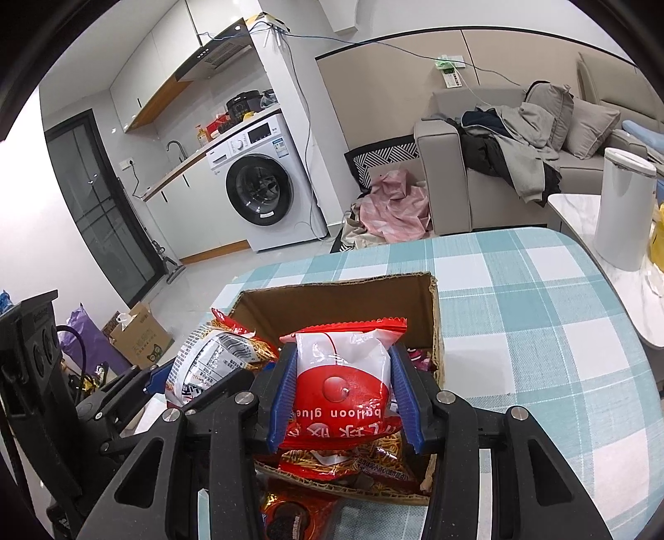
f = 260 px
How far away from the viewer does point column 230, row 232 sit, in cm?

191 centimetres.

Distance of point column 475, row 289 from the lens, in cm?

29 centimetres.

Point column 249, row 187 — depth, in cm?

152 centimetres.

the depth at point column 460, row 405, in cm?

7 centimetres.

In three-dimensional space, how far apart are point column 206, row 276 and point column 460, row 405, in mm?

2183 millimetres.

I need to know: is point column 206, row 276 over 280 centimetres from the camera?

No.

